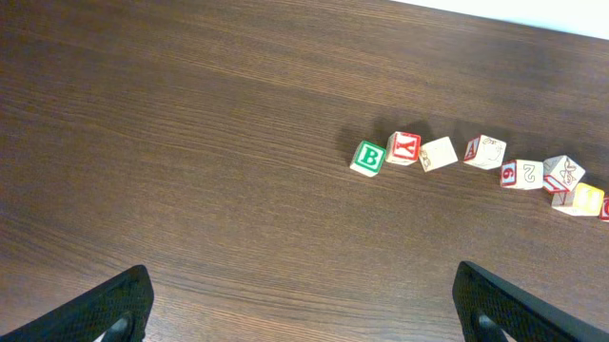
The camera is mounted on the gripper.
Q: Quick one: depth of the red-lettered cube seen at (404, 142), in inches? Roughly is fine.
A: approx. 14 inches
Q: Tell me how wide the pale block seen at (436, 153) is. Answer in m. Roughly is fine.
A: approx. 0.04 meters
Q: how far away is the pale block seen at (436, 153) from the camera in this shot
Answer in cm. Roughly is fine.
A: approx. 35 centimeters
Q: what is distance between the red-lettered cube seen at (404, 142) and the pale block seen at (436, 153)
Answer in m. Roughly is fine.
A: approx. 0.04 meters
